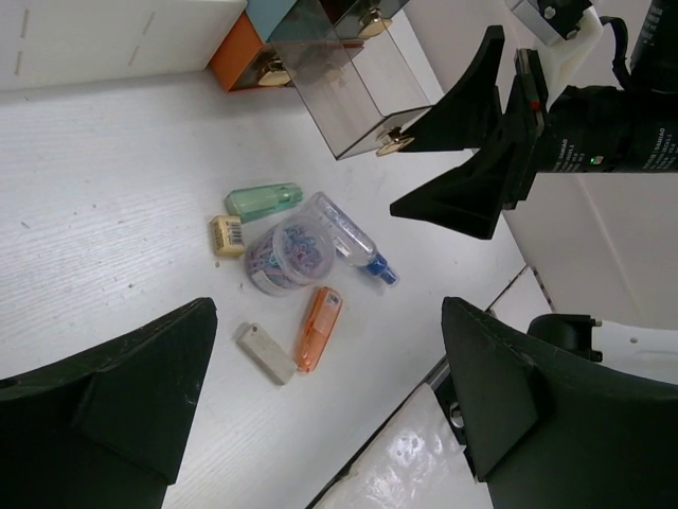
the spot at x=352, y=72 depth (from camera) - 12 inches.
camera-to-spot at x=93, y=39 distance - 11 inches.
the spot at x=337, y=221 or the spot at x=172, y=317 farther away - The spot at x=337, y=221.
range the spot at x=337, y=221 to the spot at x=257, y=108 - 6 inches.
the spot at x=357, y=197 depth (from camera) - 19 inches.
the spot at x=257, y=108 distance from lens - 17 inches.
